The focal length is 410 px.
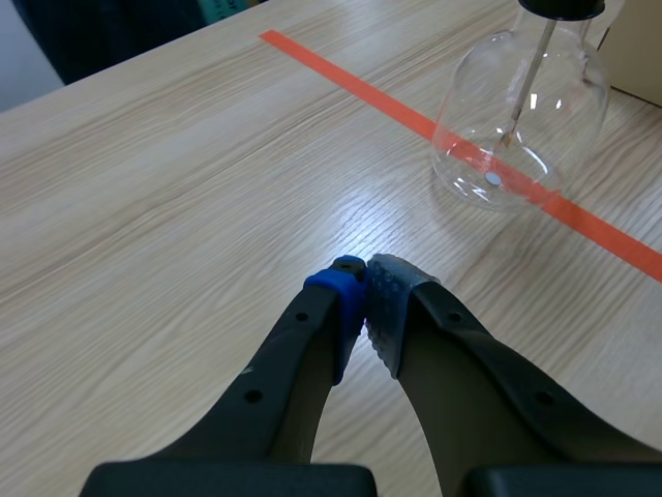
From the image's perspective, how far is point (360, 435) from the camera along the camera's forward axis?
0.198 m

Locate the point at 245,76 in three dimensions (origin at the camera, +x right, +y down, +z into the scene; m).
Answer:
(-0.083, -0.170, 0.380)

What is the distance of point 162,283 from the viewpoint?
9.96 inches

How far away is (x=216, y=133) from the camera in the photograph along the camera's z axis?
334mm

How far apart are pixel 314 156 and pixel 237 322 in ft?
0.471

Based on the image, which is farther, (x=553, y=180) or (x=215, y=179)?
(x=215, y=179)

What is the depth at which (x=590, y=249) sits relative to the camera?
0.251 metres

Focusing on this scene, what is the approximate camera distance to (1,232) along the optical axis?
285 millimetres

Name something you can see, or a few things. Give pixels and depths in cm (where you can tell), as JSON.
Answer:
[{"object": "table", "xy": [154, 207], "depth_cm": 29.0}, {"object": "glass flask", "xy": [519, 115]}]

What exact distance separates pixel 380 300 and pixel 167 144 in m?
0.278

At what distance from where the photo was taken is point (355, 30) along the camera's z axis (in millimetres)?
418

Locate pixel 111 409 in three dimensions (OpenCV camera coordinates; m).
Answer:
(-0.116, 0.079, 0.210)

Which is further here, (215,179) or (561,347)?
(215,179)

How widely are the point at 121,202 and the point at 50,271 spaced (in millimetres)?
66

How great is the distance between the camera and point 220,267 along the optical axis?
0.257 metres

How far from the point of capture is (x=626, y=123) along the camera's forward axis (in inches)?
12.45

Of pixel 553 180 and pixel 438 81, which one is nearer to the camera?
pixel 553 180

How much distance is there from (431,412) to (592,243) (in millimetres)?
213
